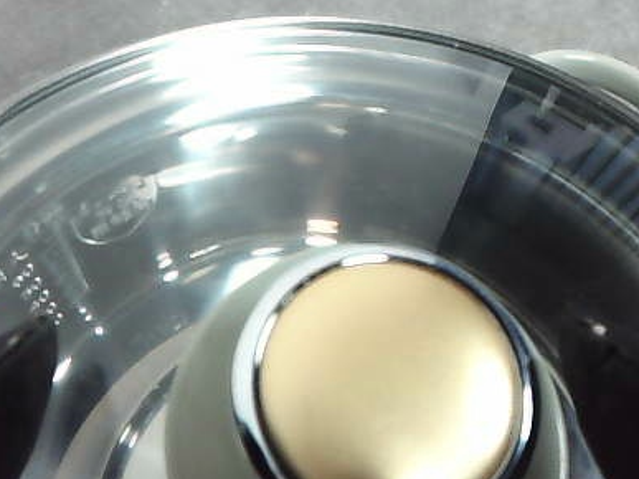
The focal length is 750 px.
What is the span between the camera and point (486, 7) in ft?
1.337

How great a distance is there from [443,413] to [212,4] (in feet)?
1.073

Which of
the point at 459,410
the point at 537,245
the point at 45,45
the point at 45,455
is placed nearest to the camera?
the point at 459,410

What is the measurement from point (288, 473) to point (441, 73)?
14.0cm

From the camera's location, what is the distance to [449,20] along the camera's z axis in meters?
0.401

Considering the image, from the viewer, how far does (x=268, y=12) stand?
0.394 m

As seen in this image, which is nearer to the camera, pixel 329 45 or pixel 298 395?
pixel 298 395

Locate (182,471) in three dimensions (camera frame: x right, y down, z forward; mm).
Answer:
(-23, 39, 130)

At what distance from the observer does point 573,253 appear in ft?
0.714

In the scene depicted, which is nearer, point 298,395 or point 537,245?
point 298,395

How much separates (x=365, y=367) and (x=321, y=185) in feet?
0.379

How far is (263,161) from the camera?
0.220 metres

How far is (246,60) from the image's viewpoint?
0.213 meters

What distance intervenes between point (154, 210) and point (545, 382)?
12.0 cm

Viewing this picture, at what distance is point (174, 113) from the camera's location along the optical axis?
21.0 cm

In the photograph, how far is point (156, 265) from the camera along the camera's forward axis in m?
0.218

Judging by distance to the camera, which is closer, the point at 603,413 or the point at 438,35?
the point at 603,413

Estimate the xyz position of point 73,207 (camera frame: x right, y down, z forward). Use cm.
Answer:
(-6.6, -0.9, 20.2)

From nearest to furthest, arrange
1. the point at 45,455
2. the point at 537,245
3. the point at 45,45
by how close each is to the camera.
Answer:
the point at 45,455 < the point at 537,245 < the point at 45,45

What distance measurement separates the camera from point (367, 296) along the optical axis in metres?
0.123

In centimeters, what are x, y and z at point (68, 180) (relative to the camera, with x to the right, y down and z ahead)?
(-6.7, -1.6, 20.0)

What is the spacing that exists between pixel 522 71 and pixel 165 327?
0.127 m

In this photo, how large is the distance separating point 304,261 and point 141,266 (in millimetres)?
102
